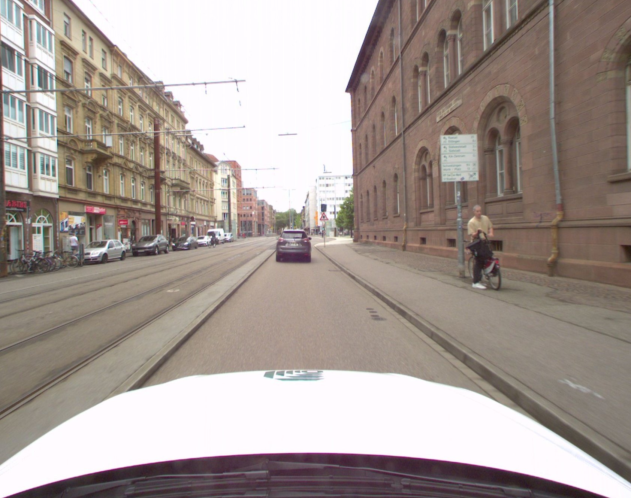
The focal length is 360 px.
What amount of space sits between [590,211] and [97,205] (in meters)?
31.5

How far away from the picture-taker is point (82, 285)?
954 cm

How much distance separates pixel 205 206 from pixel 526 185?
2406 inches

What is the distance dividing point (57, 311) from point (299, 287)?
5356mm

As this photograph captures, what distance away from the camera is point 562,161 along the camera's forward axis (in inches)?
384

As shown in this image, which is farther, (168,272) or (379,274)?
(168,272)

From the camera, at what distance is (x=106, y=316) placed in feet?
19.6

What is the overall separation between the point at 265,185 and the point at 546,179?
26.1 meters

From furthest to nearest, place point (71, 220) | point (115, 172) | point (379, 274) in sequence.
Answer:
point (115, 172) → point (71, 220) → point (379, 274)

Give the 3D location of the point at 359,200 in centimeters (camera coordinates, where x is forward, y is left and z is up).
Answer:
(3884, -443, 508)

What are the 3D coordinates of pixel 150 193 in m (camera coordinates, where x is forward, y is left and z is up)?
(40.19, 19.15, 6.36)

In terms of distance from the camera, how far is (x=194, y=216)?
54.4 m

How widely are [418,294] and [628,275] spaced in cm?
414

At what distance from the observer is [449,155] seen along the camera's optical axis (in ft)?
33.1

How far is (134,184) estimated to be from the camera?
3616 cm

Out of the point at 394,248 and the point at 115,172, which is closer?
the point at 394,248

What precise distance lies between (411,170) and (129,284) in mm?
16900

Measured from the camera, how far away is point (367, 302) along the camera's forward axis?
7.73 metres

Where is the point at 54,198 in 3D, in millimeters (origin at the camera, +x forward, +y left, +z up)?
(23278, 17814, 3410)

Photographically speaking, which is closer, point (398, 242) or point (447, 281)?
point (447, 281)

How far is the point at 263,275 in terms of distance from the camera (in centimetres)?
1198

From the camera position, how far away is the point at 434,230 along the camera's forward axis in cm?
1817

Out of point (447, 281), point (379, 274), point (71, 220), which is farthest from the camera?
point (71, 220)
